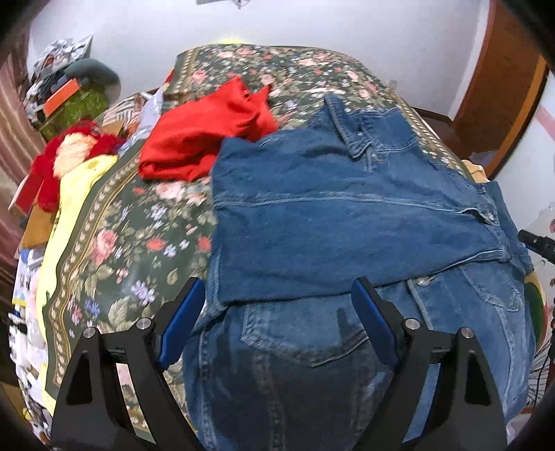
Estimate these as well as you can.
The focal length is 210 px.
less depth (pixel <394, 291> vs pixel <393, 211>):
pixel <394, 291>
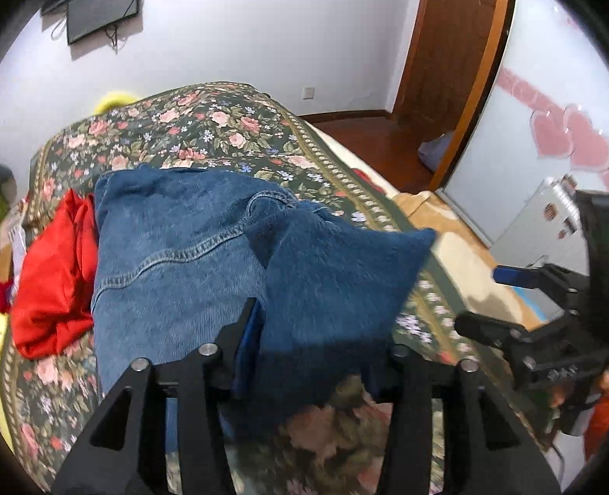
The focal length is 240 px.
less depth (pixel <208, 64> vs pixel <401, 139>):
pixel <208, 64>
